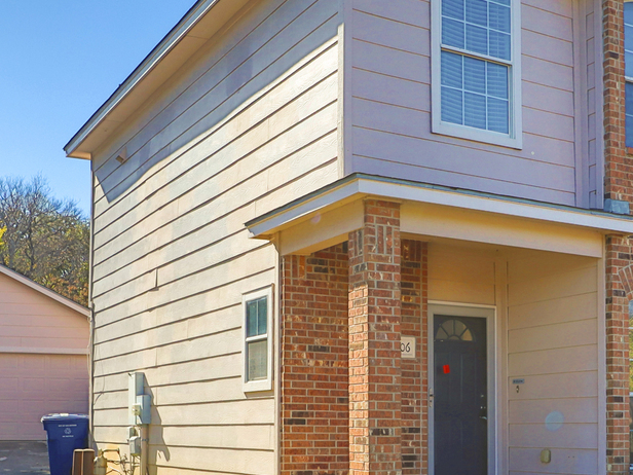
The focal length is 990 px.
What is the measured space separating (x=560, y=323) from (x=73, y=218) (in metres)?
35.8

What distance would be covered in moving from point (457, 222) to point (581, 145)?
2214mm

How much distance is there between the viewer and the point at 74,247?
139 ft

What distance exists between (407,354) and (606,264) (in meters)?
2.47

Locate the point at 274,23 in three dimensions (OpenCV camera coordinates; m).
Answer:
(-0.43, -2.36, 11.05)

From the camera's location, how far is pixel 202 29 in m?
12.4

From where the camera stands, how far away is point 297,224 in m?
9.74

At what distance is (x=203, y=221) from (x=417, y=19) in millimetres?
4186

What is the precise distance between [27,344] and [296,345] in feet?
50.0

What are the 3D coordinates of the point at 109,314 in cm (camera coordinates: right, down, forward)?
(-339, 128, 1676)

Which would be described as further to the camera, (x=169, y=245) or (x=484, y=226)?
(x=169, y=245)

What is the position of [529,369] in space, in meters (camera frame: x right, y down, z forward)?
(2.42, 1.49, 10.96)

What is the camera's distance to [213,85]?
12718 millimetres

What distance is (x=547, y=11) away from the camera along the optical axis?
34.9 feet

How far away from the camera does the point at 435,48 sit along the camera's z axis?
32.0 feet

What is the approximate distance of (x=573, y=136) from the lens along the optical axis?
34.7ft

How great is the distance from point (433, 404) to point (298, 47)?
162 inches

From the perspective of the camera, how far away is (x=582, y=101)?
34.8 ft

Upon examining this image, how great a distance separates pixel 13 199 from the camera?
4420cm
